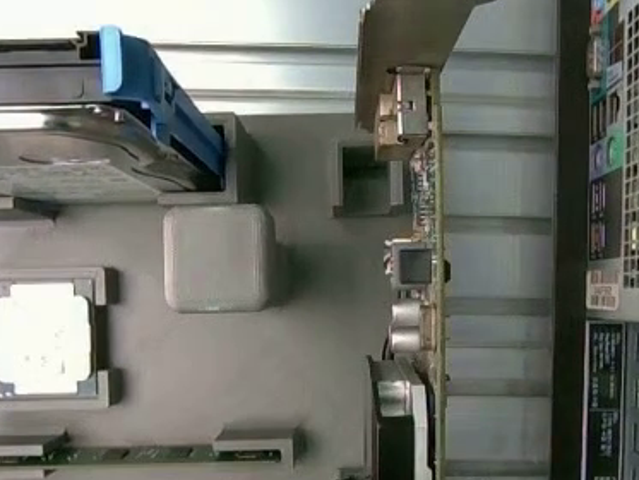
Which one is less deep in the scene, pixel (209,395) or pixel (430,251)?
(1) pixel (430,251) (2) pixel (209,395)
(1) pixel (430,251)
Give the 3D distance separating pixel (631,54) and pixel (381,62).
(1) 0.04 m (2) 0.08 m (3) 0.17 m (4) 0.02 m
(3) 0.17 m
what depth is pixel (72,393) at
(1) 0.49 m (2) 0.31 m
(2) 0.31 m
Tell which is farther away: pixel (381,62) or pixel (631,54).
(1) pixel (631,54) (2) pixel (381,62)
(1) pixel (631,54)
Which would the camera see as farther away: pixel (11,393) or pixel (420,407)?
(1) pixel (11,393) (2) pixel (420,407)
(1) pixel (11,393)
